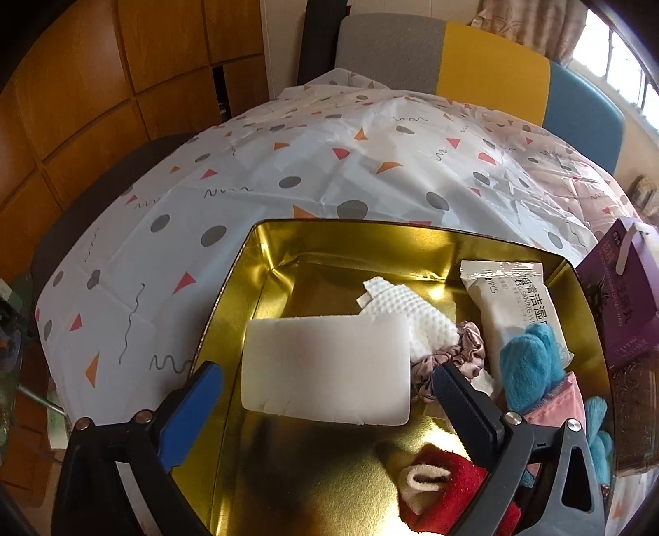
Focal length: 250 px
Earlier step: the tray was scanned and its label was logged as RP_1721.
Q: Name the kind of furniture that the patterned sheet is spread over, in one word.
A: Bed
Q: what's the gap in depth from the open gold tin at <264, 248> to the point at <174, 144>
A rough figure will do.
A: 27 cm
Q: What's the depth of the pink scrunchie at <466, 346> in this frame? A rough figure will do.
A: 12 cm
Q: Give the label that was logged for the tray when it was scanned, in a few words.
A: RP_1721
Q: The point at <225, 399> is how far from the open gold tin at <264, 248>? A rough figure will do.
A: 11 cm
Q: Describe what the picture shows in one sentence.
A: A gripper with black jaws is over a shiny gold tray holding a white block, cloths, a scrunchie and a white packet, with a bed covered in a patterned sheet behind it.
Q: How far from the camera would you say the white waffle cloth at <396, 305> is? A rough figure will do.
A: 14 cm
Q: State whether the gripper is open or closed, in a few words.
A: The gripper is open.
